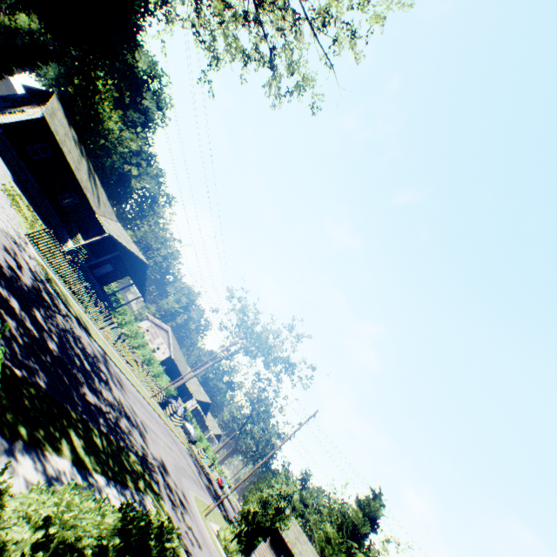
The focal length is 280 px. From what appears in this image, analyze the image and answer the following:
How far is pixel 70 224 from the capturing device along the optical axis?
30922 millimetres

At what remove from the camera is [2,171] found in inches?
798

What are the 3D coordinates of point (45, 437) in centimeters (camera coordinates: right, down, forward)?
(-529, 361, 633)

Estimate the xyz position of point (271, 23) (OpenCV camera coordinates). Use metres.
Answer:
(-0.44, -15.26, 16.64)

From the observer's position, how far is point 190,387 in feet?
183

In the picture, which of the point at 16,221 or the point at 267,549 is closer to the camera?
the point at 16,221

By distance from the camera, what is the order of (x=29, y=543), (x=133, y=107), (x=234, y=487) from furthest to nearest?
(x=133, y=107) → (x=234, y=487) → (x=29, y=543)

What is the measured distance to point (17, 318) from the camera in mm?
8734

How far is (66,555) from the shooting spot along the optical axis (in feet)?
13.8

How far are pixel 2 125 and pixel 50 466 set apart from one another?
100ft

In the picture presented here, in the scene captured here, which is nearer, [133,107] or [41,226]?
[41,226]

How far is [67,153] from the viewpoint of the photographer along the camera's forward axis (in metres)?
26.7

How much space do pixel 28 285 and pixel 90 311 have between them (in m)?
10.4

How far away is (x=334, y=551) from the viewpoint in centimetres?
3781

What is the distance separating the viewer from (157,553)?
25.1 ft

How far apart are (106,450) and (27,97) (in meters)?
37.6

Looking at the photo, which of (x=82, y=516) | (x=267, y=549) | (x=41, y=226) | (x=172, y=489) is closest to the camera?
(x=82, y=516)

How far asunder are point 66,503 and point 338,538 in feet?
162

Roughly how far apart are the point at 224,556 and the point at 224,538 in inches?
55.8

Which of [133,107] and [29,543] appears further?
[133,107]

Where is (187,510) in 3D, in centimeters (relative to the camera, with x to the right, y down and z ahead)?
(-545, 1391, 1670)

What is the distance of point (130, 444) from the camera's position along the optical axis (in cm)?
1283

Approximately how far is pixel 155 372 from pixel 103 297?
37.7ft
